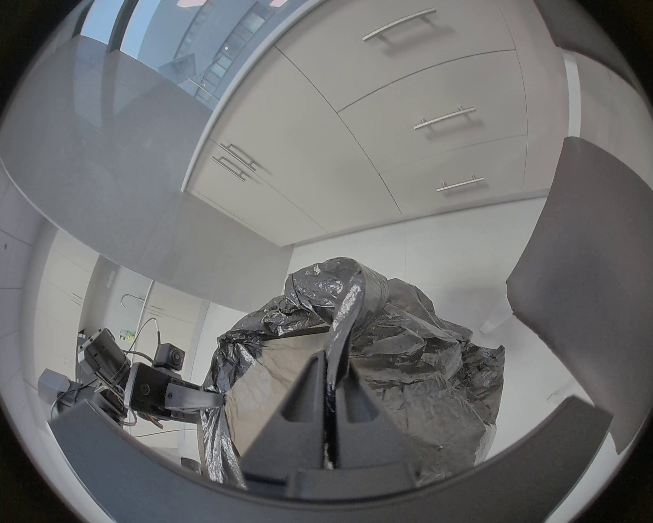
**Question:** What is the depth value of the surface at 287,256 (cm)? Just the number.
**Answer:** 113.9

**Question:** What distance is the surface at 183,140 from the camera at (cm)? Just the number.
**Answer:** 64.5

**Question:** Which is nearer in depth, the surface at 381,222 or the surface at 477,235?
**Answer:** surface at 477,235

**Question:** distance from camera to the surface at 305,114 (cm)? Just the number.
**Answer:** 35.5

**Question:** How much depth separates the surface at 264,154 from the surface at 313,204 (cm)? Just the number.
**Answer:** 18.6

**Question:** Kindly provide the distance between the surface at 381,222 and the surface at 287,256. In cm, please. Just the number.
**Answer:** 65.2

